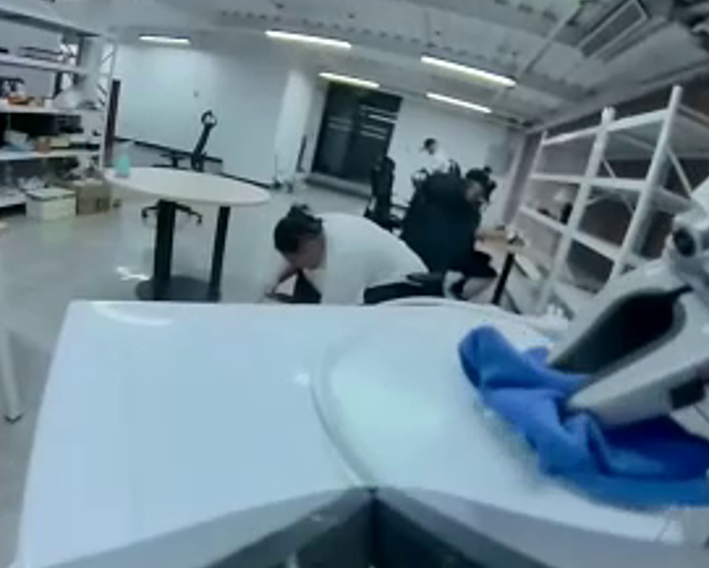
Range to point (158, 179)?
Roughly 209.1 centimeters from the viewpoint.
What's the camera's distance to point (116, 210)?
It's 379.4 centimeters away.
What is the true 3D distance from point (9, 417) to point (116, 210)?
Close to 318.6 centimeters.
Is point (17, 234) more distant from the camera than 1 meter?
Yes
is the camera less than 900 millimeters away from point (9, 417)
No
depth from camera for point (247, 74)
Its depth is about 507.8 centimeters.
